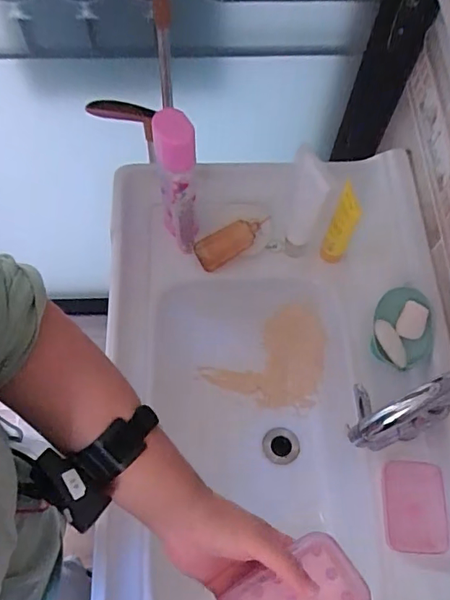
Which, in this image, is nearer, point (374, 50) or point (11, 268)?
point (11, 268)

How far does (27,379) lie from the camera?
376 millimetres

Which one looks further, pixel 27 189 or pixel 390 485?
pixel 27 189

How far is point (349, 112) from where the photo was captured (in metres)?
0.866

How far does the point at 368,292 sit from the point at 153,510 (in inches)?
19.91

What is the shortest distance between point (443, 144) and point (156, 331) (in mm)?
487

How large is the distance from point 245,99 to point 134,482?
677 mm

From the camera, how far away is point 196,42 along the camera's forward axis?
2.477 feet

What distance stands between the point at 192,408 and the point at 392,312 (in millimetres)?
347

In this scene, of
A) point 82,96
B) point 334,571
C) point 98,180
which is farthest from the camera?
point 98,180

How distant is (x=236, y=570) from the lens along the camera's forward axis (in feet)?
1.376

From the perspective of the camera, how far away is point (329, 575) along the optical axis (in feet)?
1.230

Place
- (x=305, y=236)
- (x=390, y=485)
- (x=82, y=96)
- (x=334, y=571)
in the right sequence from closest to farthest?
(x=334, y=571)
(x=390, y=485)
(x=305, y=236)
(x=82, y=96)

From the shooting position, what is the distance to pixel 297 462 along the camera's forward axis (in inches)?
30.07

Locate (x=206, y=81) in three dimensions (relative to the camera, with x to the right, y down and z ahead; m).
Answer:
(-0.031, -0.347, 0.821)

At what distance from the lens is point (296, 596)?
0.363 metres

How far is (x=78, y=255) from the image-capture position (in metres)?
1.058

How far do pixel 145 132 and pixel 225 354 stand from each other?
0.398 meters

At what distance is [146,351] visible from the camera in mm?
773

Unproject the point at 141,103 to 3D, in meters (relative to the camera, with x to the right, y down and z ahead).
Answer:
(-0.140, -0.324, 0.844)

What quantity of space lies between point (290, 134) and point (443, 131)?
1.034 ft

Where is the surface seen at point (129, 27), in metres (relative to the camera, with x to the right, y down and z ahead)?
(-0.140, -0.391, 0.746)
